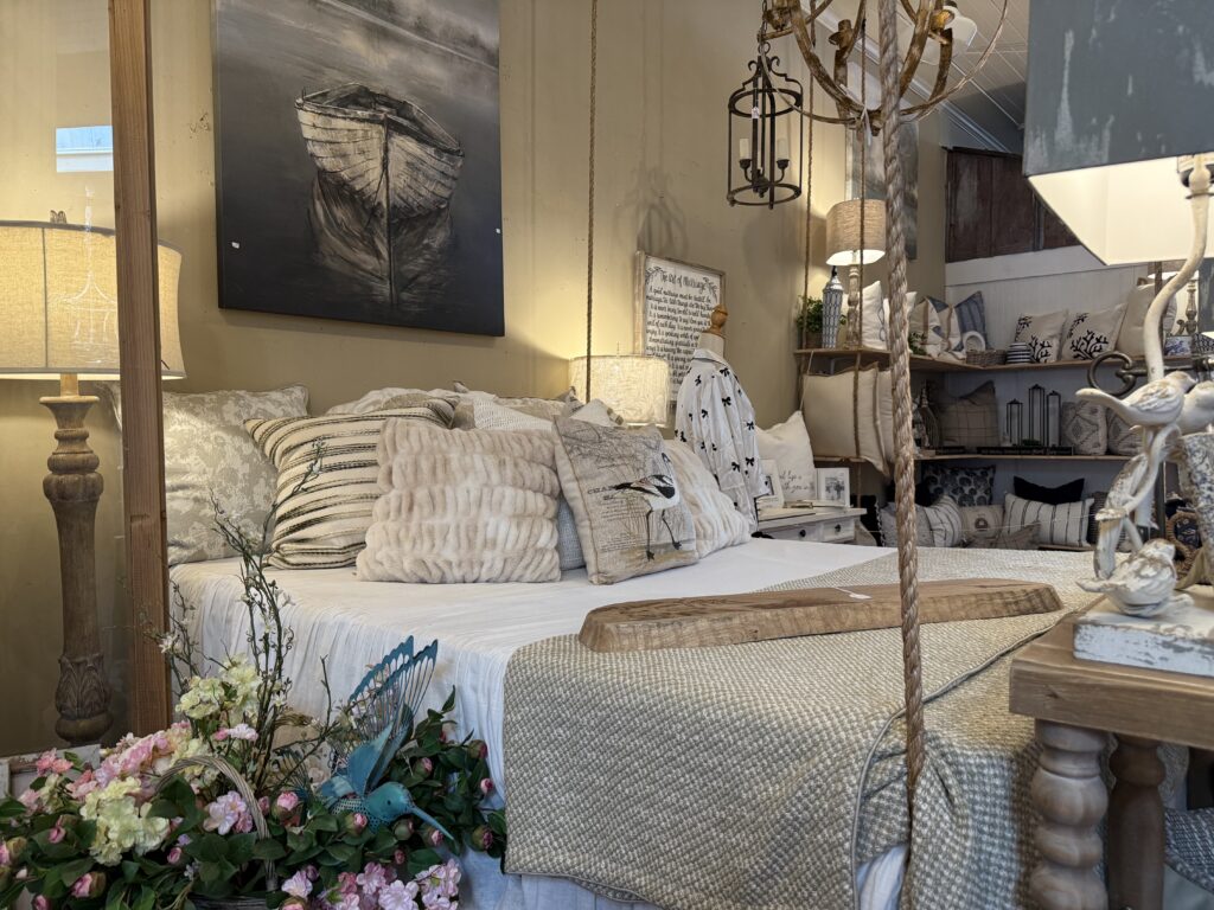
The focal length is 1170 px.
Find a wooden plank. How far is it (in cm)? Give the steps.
Pixel: (802, 611)
Endpoints: (583, 629), (1056, 594)
Size in pixels = sqrt((1056 - 583)^2 + (629 - 594)^2) = 474 px
True size ≈ 93.9 cm
Depth = focal length * true size / size in pixels = 1170 * 93.9 / 474 = 231.8 cm
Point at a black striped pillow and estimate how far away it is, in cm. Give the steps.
Pixel: (337, 481)
Endpoints: (273, 563), (434, 398)
Size in pixels = sqrt((434 - 273)^2 + (563 - 398)^2) = 231 px
True size ≈ 59.8 cm
Depth = focal length * true size / size in pixels = 1170 * 59.8 / 231 = 302.9 cm
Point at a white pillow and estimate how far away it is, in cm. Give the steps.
Pixel: (461, 507)
Endpoints: (374, 514), (554, 500)
Size in pixels = sqrt((554 - 374)^2 + (514 - 500)^2) = 181 px
True size ≈ 44.2 cm
Depth = focal length * true size / size in pixels = 1170 * 44.2 / 181 = 285.7 cm
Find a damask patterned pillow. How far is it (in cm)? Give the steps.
Pixel: (215, 465)
Endpoints: (191, 562), (232, 392)
Size in pixels = sqrt((232 - 191)^2 + (562 - 392)^2) = 175 px
True size ≈ 45.7 cm
Depth = focal length * true size / size in pixels = 1170 * 45.7 / 175 = 305.5 cm
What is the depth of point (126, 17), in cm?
255.7
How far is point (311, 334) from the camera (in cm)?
361.7
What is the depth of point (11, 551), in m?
2.375
